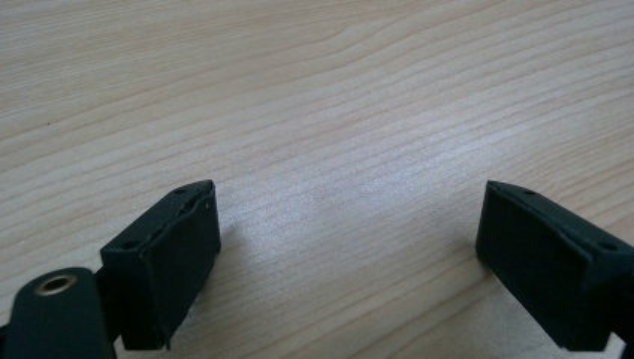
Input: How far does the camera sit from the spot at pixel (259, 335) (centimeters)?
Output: About 9.0 cm from the camera.
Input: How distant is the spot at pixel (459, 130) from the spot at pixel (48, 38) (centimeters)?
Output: Roughly 18.3 cm.
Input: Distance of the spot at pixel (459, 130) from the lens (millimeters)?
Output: Roughly 122 mm from the viewpoint.
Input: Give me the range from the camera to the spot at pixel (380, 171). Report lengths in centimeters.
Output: It's 11.4 cm away.
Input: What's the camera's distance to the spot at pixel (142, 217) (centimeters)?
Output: 6.9 cm or so.
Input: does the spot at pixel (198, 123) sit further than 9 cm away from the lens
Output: Yes.
